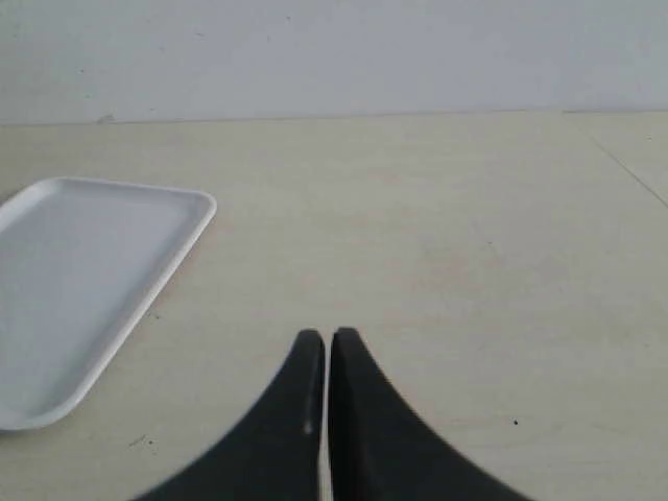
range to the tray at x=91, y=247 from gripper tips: 37.5 cm.
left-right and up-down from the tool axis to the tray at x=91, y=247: Left: 19.9 cm, then down: 9.5 cm.
